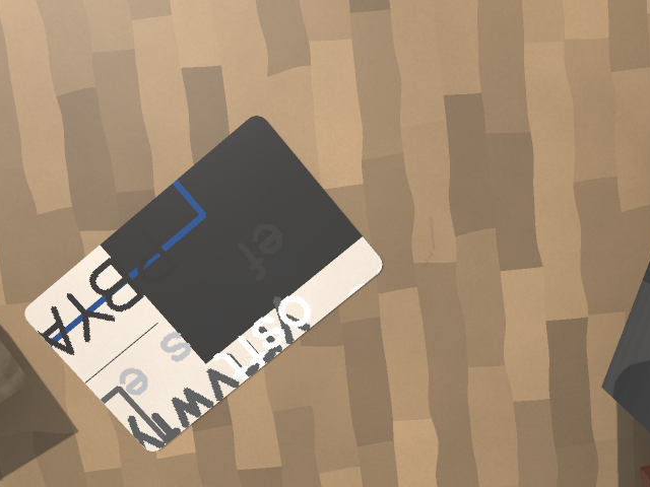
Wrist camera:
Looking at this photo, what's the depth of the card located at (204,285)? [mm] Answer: approx. 179 mm
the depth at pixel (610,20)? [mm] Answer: approx. 165 mm
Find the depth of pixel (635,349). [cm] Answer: approx. 17 cm
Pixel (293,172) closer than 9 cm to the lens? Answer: no
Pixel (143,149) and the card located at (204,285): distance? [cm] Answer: approx. 4 cm
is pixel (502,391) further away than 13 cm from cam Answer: yes
